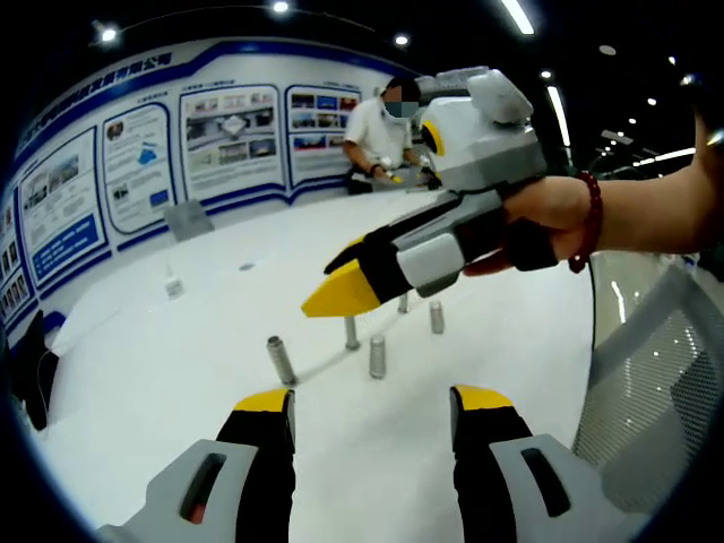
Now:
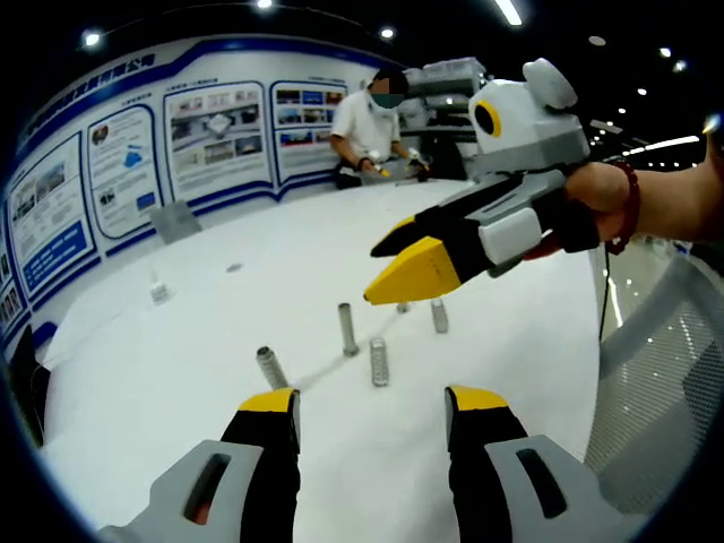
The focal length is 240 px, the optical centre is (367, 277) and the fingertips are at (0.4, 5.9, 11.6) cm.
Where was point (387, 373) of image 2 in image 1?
[384, 367]
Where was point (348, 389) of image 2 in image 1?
[348, 380]
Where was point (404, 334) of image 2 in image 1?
[403, 333]
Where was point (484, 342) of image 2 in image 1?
[478, 343]
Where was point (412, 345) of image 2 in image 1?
[409, 343]
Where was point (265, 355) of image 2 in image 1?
[275, 343]
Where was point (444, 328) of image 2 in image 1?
[440, 329]
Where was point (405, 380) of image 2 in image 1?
[402, 374]
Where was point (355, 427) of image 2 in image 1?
[353, 414]
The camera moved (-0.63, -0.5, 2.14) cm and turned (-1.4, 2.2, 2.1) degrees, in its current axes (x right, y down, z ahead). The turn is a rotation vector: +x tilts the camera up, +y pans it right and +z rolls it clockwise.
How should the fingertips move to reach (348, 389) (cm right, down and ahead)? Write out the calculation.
Match in image 1: (348, 380)
Lens distortion: too large to triangulate
Depth ≈ 19.6 cm
Right of the camera ≈ -1.7 cm
Down from the camera ≈ 10.0 cm
From the fingertips = (right, down, depth) - fingertips = (-1.7, 10.0, 19.6) - (0.4, 5.9, 11.6) = (-2.1, 4.1, 8.0) cm
Between the fingers? no
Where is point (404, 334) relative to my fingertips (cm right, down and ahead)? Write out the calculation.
Match in image 1: (403, 333)
Lens distortion: small
With the camera's turn undone = (403, 333) rotated by (1.4, -2.2, -2.1) degrees = (395, 325)
Parallax in x = 395 - 404 = -9 px, too small to triangulate
Depth ≈ 25.7 cm
Right of the camera ≈ 4.1 cm
Down from the camera ≈ 6.3 cm
From the fingertips = (right, down, depth) - fingertips = (4.1, 6.3, 25.7) - (0.4, 5.9, 11.6) = (3.7, 0.4, 14.1) cm
Between the fingers? no
